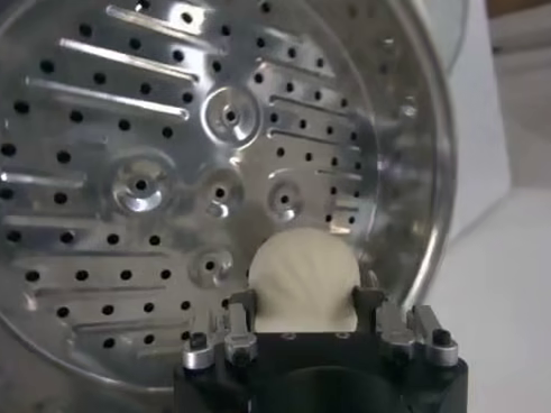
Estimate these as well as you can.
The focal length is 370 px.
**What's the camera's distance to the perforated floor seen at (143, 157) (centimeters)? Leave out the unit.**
23

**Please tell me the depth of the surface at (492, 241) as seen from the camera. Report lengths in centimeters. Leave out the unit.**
59

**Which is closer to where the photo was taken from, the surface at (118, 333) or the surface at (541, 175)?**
surface at (118, 333)

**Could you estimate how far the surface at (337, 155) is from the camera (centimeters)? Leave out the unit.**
29

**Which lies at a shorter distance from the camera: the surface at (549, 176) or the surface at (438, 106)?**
surface at (438, 106)

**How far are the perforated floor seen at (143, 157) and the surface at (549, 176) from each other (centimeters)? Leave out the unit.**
74

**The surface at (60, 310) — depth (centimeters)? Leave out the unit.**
22

